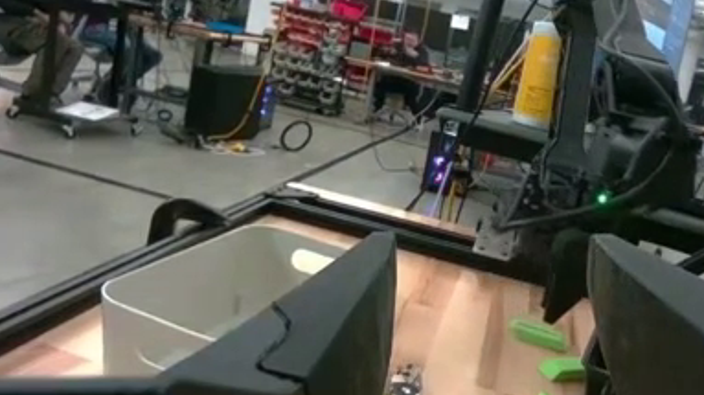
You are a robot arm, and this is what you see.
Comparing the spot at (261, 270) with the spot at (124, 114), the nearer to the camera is the spot at (261, 270).
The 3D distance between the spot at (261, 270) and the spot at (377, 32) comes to 14.3 feet.
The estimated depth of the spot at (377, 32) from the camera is 15.3 feet.
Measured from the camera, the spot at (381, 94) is 15.8 feet away.
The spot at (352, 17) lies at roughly 15.5 feet from the camera.
